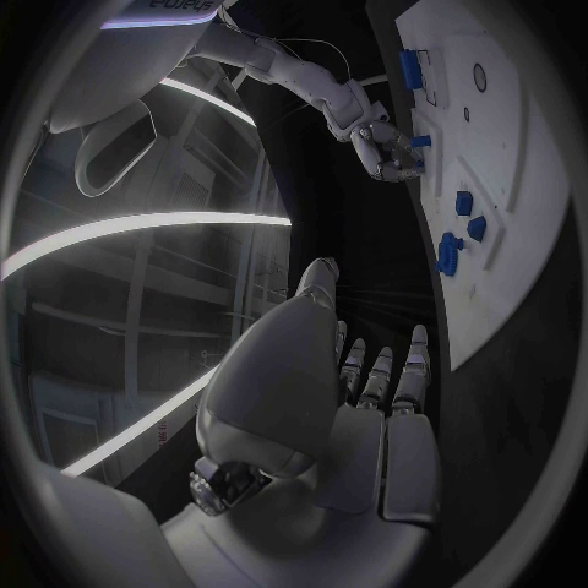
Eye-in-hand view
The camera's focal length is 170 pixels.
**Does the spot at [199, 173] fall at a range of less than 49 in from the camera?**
No

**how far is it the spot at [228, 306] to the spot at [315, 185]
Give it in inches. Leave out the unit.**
73.2

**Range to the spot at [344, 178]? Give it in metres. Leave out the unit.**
1.202

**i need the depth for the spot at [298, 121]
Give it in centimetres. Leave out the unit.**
103.4

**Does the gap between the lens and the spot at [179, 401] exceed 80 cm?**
Yes

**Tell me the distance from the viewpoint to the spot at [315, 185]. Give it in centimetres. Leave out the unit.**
139.8

